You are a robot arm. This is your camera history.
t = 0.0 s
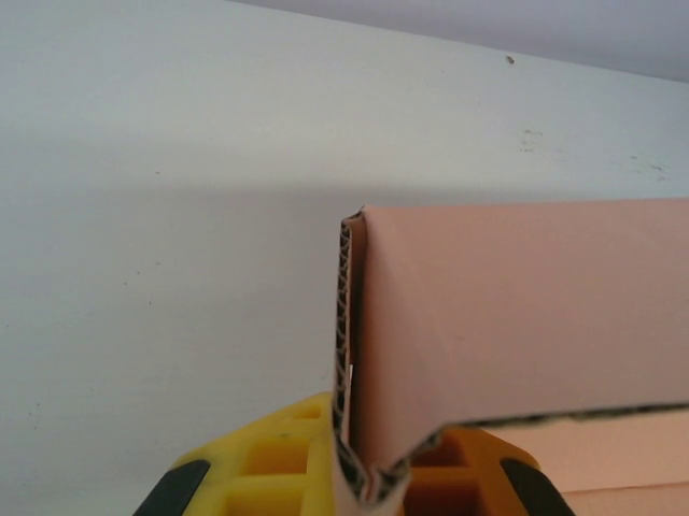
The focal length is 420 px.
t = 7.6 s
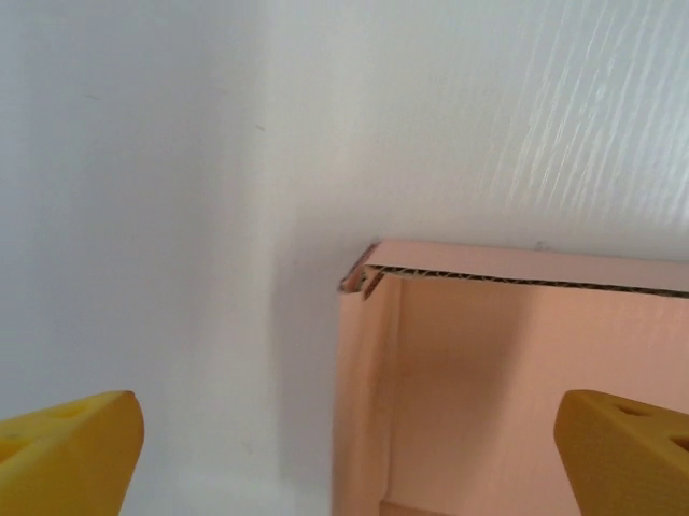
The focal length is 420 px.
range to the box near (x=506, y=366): 130mm
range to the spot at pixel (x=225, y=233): 140mm
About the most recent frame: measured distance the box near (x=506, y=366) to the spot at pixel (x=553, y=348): 15mm
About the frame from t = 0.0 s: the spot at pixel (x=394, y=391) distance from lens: 87mm
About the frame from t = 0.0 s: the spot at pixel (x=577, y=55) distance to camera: 484mm
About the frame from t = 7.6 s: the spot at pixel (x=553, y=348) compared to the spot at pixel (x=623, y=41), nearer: the spot at pixel (x=623, y=41)
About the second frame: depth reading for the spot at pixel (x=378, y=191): 125mm
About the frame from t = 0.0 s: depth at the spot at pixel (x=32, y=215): 226mm
